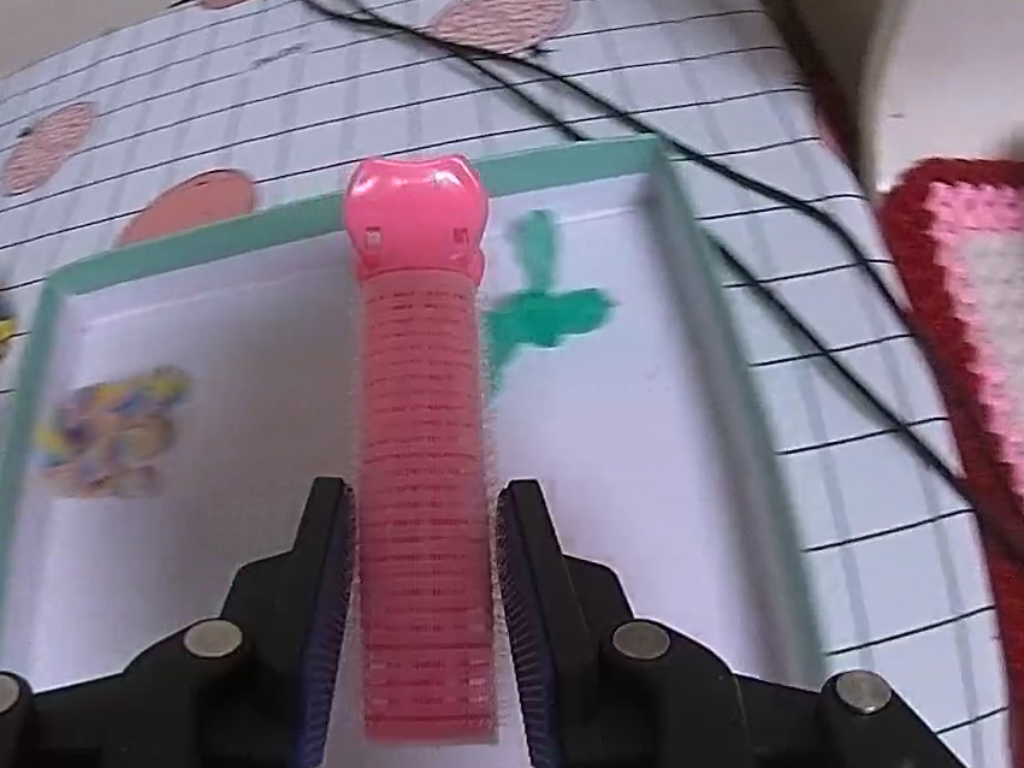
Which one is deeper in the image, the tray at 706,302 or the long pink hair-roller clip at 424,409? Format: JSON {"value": "tray"}
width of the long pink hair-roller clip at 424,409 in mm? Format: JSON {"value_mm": 21}
